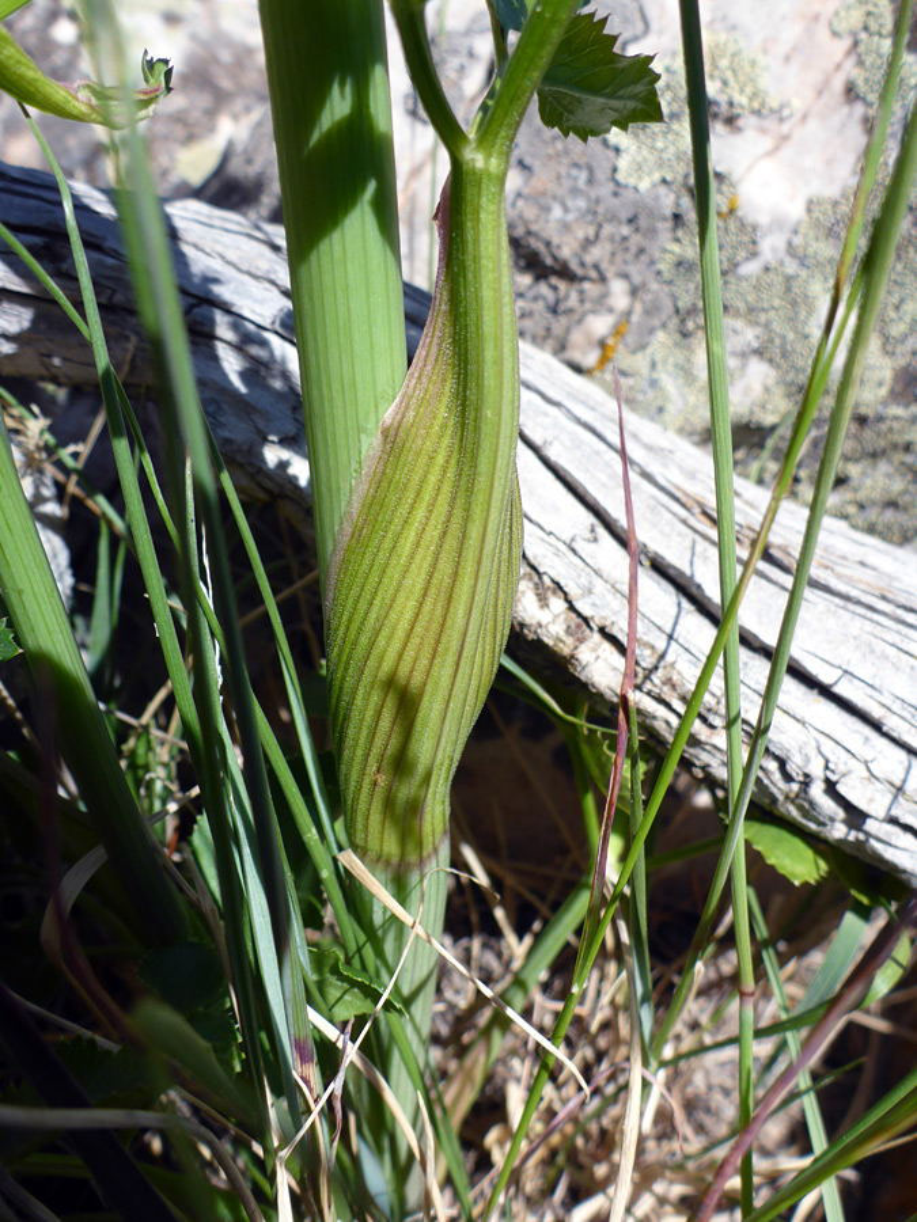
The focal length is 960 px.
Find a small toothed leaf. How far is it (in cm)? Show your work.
Location: (597, 83)
Endpoints: (554, 54), (655, 122)
Size in the image = sqrt((655 - 554)**2 + (122 - 54)**2) = 122 px
Real size ~ 1.9 cm
Depth = focal length * real size / size in the image = 960 * 1.9 / 122 = 15.0 cm
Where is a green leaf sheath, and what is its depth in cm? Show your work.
Location: (429, 546)
Endpoints: (381, 861), (489, 166)
Size in the image = sqrt((489 - 381)**2 + (861 - 166)**2) = 703 px
Real size ~ 11.8 cm
Depth = focal length * real size / size in the image = 960 * 11.8 / 703 = 16.1 cm
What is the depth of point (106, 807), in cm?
19.7
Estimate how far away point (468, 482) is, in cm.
15.1
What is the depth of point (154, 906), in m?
0.210
